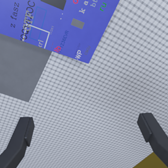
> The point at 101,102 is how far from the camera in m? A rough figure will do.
0.40
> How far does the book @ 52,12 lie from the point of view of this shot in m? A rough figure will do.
0.25
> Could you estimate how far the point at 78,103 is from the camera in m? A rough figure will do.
0.40
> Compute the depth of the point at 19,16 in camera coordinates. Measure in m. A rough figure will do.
0.25
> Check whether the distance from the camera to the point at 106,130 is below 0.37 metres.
No.
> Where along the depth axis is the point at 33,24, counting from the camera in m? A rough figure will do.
0.26
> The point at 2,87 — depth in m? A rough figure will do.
0.35
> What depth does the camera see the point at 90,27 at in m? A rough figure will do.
0.27
